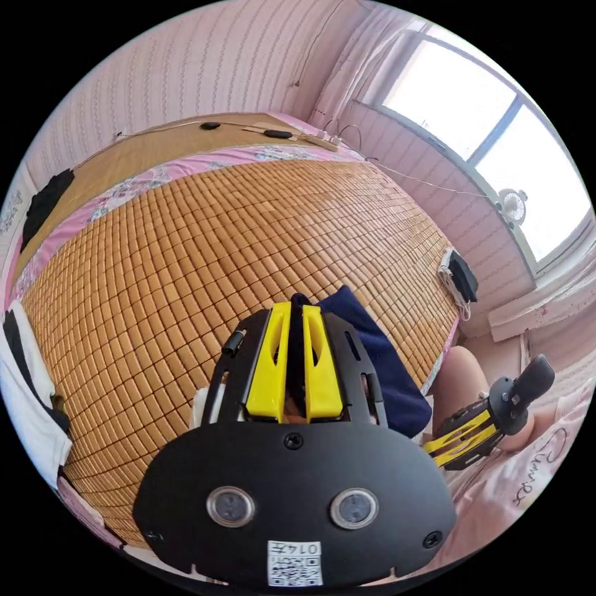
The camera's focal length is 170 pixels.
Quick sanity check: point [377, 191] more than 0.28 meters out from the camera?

yep

